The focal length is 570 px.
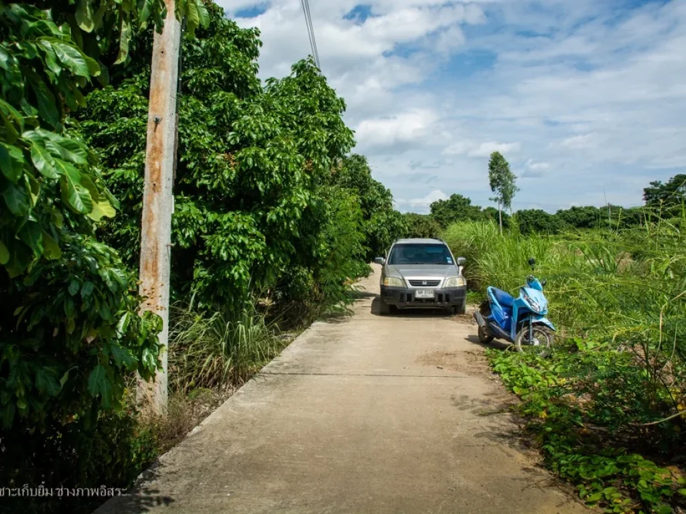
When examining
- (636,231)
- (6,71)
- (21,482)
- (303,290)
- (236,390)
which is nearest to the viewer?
(6,71)

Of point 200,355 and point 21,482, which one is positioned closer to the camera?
point 21,482

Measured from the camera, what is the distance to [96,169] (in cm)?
297

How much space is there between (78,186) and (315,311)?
10651 millimetres

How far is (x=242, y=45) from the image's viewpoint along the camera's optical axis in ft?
29.2

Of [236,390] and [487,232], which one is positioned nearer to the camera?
[236,390]

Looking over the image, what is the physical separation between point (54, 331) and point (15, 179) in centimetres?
117

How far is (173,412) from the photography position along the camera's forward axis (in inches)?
207

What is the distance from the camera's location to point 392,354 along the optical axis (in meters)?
8.48

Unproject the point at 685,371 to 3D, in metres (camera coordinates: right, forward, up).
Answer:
(2.34, 3.90, -0.79)

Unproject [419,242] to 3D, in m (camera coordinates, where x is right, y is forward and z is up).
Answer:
(1.85, 13.85, 0.35)

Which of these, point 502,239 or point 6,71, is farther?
point 502,239

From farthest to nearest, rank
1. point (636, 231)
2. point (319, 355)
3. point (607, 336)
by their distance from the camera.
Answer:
1. point (319, 355)
2. point (636, 231)
3. point (607, 336)

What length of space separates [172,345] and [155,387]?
133 cm

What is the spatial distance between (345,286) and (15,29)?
433 inches

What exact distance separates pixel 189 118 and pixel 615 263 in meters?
5.26

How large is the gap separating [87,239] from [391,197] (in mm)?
15266

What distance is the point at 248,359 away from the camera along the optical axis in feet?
23.8

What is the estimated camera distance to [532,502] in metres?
3.73

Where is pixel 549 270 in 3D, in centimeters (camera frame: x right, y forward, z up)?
(199, 552, -13)

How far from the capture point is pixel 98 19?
2436 millimetres

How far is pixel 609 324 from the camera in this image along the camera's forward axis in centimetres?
434

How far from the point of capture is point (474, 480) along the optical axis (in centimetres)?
409
